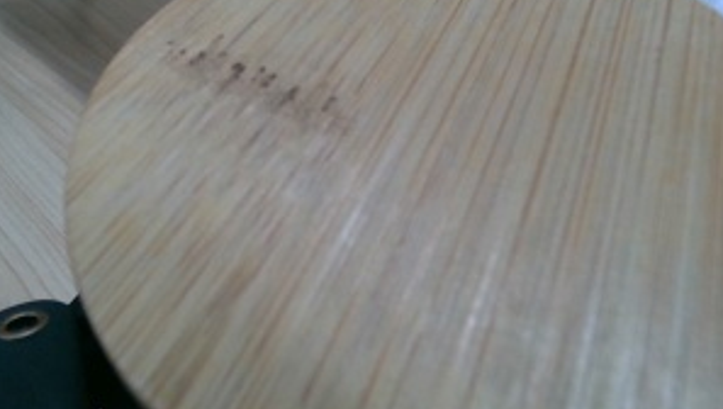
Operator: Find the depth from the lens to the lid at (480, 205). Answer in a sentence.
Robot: The depth is 6.3 cm.
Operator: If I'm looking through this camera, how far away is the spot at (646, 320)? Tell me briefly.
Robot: Looks like 5.6 cm.
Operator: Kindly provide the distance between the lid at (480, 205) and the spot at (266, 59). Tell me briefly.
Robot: 3.8 cm
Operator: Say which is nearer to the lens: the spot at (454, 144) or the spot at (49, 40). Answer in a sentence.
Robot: The spot at (454, 144) is nearer.
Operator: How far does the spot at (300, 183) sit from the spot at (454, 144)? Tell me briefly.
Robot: Close to 2.0 cm.
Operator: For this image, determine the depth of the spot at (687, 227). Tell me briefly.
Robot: 6.2 cm.
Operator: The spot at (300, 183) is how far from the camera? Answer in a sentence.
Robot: The spot at (300, 183) sits about 6.5 cm away.
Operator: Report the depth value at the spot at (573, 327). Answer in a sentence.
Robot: Its depth is about 5.5 cm.
